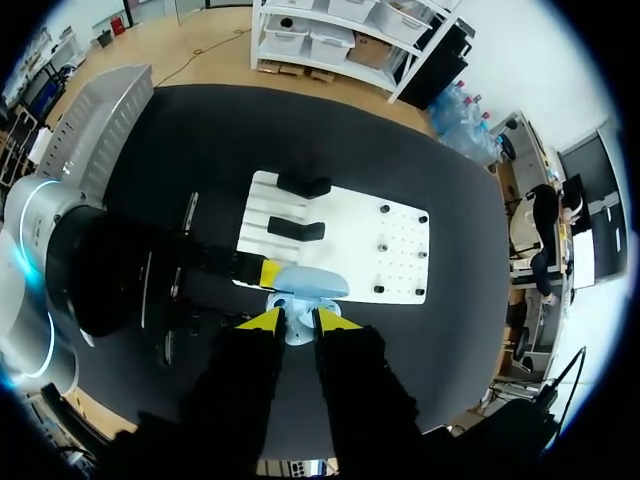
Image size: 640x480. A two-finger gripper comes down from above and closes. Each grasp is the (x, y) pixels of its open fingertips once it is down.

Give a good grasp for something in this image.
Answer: [[290, 248], [295, 216]]

